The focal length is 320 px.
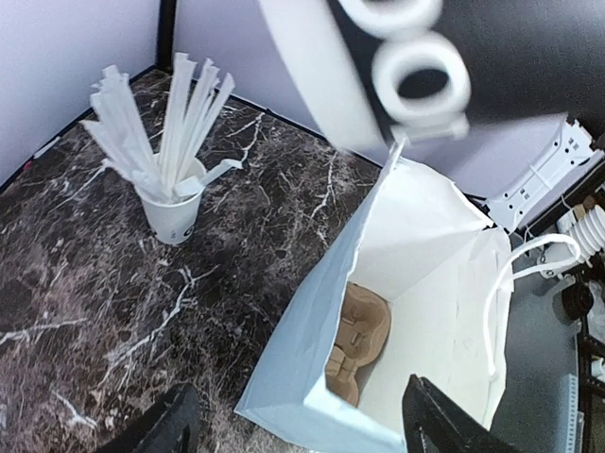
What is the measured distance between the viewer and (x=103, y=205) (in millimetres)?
434

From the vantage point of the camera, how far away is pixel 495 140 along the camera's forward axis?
57.3 centimetres

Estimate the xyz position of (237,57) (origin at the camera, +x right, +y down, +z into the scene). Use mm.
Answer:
(-128, -386, 655)

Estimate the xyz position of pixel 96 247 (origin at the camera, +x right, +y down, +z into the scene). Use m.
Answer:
(-0.277, 0.027, 0.396)

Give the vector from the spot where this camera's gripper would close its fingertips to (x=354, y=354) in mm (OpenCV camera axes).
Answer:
(72, 105, 292)

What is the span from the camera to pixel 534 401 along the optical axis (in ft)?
1.449

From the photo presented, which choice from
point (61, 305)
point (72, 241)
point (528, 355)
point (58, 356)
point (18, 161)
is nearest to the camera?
point (58, 356)

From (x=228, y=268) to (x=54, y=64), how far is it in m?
0.473

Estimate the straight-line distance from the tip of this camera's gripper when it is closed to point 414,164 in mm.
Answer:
212

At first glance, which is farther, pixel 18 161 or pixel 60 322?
pixel 18 161

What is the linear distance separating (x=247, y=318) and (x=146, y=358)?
14.1cm

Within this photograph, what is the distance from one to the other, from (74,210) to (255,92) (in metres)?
0.482

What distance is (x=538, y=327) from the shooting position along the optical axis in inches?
21.38

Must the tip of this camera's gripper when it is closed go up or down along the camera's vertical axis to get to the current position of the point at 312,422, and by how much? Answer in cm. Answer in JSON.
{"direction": "down", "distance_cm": 5.7}

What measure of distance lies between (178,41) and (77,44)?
290mm

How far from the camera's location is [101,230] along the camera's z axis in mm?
412

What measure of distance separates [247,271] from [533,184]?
42.7cm

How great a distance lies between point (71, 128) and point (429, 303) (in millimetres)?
661

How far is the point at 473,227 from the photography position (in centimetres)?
26.6

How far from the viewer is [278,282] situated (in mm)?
452

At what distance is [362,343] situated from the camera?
39.1 centimetres

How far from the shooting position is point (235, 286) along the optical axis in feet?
1.408

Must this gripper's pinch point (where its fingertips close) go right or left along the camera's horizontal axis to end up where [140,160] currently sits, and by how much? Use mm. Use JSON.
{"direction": "left", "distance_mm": 167}

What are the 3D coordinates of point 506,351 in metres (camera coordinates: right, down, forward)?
(0.394, 0.230, 0.486)

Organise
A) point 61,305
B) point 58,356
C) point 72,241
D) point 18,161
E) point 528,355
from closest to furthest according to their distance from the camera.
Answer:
point 58,356, point 61,305, point 72,241, point 18,161, point 528,355

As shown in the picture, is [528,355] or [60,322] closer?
[60,322]

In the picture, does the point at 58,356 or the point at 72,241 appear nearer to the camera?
the point at 58,356
